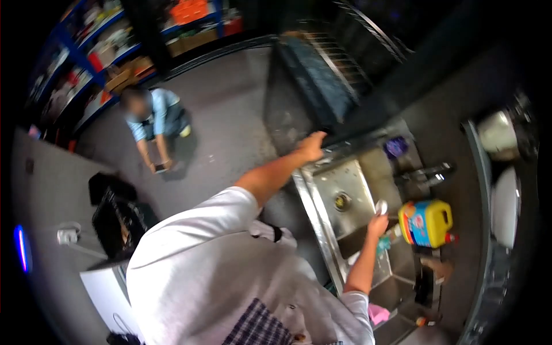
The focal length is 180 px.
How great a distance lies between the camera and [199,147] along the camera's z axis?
132.2 centimetres

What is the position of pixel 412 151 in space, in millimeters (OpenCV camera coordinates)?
(610, -108, 657)

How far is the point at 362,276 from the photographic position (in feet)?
1.35

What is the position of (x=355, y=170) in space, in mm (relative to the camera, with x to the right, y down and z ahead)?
(445, -24, 1007)

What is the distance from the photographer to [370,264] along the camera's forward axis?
1.466 feet

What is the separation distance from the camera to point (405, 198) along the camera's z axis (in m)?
0.73

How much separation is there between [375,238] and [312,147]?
374mm

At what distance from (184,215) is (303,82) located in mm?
615

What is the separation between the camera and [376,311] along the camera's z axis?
63.2 cm

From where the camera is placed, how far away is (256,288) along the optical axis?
0.630 ft

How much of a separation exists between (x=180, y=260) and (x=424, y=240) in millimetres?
852

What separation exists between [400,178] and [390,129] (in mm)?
246

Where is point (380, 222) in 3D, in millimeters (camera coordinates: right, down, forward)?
(352, 171, 543)

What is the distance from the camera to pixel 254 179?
14.24 inches

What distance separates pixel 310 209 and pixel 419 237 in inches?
20.79

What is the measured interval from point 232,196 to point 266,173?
4.22 inches

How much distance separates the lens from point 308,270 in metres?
0.45

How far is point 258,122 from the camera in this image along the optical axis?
1.60 m
